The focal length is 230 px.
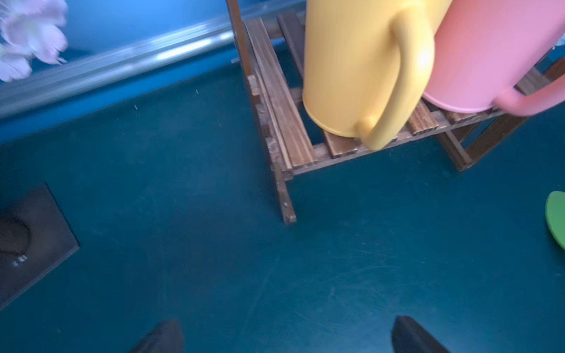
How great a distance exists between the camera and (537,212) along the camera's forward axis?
331 millimetres

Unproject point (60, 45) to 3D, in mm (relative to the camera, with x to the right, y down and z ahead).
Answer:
(-178, -99, 196)

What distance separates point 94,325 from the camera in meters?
0.292

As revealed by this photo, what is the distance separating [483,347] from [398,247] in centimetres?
13.7

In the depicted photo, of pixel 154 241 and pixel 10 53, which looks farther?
pixel 154 241

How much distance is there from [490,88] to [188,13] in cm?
43.6

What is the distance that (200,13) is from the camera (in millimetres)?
411

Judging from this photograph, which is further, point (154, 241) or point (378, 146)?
point (154, 241)

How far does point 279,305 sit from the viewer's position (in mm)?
294

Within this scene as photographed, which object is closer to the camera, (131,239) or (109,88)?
(131,239)

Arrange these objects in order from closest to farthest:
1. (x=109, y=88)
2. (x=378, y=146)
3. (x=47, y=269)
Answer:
1. (x=378, y=146)
2. (x=47, y=269)
3. (x=109, y=88)

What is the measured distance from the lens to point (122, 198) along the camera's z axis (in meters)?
0.359

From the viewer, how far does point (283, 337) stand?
0.279 meters

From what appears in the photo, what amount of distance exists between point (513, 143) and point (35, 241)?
0.741 m

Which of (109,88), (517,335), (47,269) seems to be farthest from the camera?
(109,88)

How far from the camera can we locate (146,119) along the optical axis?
0.422m

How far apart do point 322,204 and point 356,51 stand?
0.227m

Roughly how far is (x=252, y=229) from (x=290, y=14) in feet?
0.873

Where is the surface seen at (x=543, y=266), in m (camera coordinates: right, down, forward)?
(0.350, 0.113, 0.301)

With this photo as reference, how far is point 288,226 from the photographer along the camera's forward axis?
33.4cm

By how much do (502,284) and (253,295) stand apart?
1.066 ft

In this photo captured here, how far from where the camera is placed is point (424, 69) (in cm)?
12.3

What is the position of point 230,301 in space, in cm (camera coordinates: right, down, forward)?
(-6.6, 15.1, 29.7)
